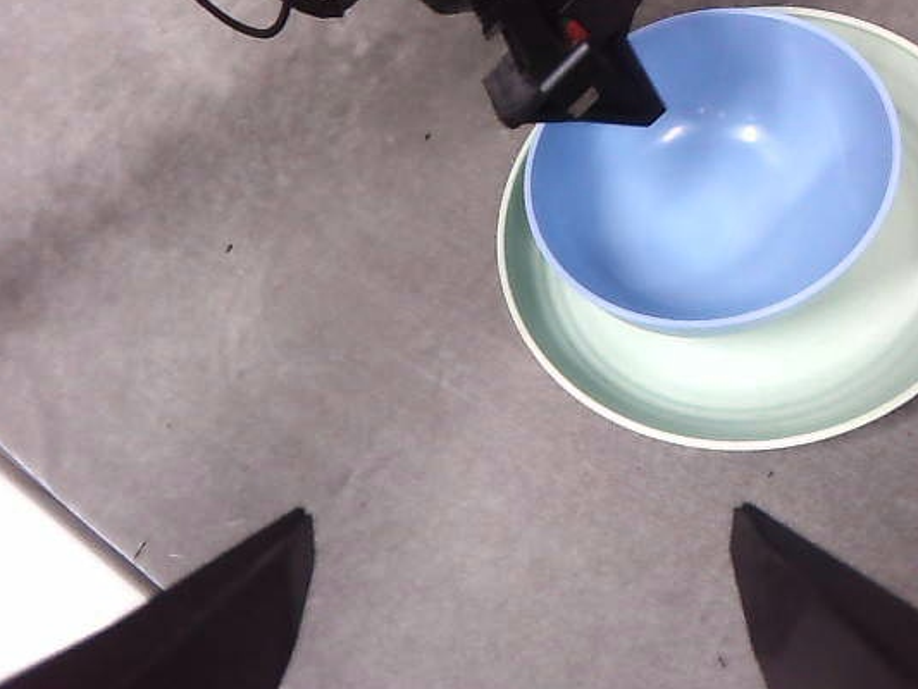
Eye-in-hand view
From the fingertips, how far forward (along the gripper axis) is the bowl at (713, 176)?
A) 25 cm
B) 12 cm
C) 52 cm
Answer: A
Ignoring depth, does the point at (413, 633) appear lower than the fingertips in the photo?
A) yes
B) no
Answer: A
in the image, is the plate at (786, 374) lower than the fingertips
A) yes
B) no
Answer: B
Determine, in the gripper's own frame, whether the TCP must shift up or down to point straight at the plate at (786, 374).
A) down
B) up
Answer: A
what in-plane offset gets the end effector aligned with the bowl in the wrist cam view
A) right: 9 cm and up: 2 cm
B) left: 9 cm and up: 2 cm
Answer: A
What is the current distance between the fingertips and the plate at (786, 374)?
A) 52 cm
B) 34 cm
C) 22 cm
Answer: C
